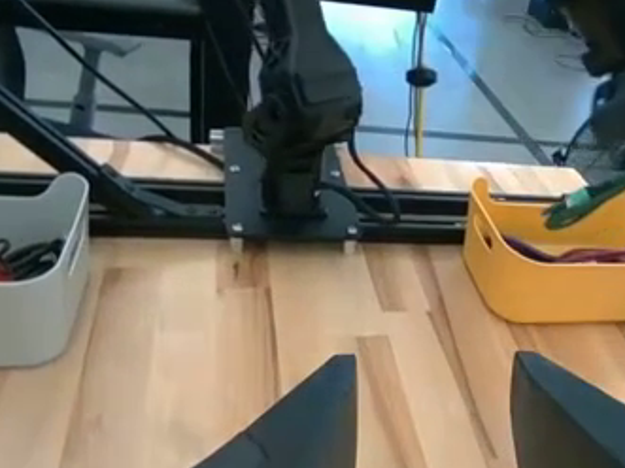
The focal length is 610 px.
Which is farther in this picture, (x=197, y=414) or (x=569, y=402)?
(x=197, y=414)

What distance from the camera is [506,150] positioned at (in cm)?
284.3

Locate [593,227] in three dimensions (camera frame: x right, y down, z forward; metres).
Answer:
(0.300, -0.008, 0.623)

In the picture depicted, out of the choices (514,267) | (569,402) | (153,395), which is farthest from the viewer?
(514,267)

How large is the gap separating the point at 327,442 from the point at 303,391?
1.6cm

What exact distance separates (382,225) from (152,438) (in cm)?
30.0

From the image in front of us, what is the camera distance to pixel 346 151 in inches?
29.10

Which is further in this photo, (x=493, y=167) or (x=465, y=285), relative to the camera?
(x=493, y=167)

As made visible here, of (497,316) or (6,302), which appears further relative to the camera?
(497,316)

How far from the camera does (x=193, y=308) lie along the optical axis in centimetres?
50.1

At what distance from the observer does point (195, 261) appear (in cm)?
55.1

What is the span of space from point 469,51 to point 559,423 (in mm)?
4192

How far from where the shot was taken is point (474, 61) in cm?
380.8

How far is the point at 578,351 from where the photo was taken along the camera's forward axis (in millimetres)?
500

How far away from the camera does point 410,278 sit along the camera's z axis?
561 mm

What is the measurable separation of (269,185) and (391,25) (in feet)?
12.291

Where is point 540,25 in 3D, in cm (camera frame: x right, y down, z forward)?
(179.8, -163.6, 471.5)

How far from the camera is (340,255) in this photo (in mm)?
581

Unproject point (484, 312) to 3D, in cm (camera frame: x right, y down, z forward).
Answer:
(15.4, 7.0, 53.1)

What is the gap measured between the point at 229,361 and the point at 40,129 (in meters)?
0.238

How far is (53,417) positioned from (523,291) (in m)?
0.364

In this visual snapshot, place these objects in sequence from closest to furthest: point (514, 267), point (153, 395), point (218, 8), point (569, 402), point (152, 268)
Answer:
1. point (569, 402)
2. point (153, 395)
3. point (514, 267)
4. point (152, 268)
5. point (218, 8)

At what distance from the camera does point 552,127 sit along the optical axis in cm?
310.6
